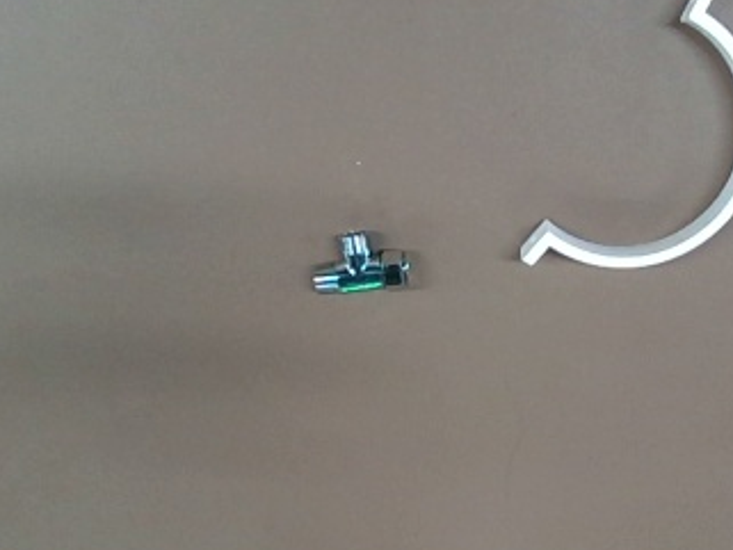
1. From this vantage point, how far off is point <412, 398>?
59.1 cm.
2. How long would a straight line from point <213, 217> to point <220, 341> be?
8.2 cm.
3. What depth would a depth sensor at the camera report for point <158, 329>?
60.2 cm.
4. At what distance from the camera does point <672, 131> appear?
52.7 cm.
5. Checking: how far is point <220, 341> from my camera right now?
59.8 cm.
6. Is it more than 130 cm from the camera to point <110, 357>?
No.
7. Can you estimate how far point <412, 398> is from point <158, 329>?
17.4 cm.
